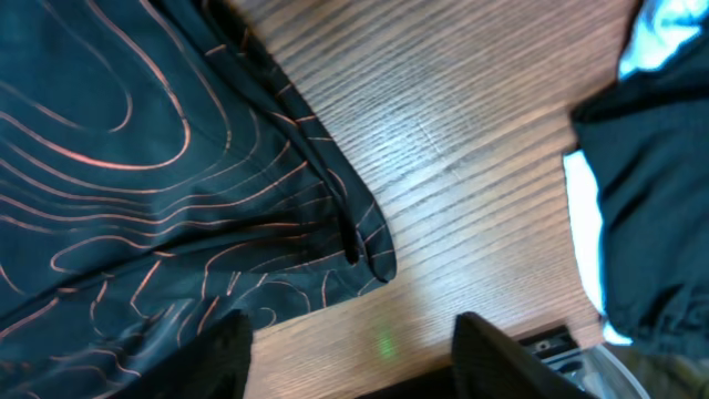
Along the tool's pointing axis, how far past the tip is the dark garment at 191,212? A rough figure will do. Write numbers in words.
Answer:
Three inches.
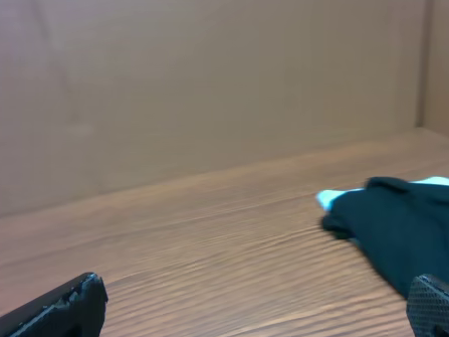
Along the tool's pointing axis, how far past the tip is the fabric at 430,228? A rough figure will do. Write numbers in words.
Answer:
Eight inches.
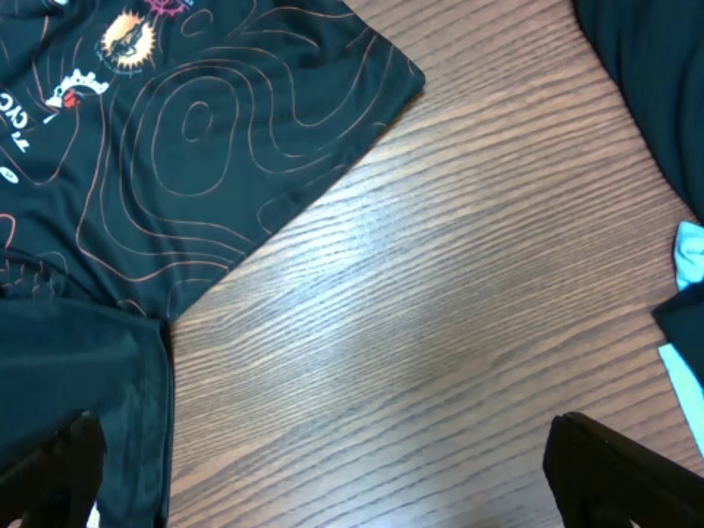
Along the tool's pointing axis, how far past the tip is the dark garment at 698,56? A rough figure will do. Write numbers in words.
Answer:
Nine inches.
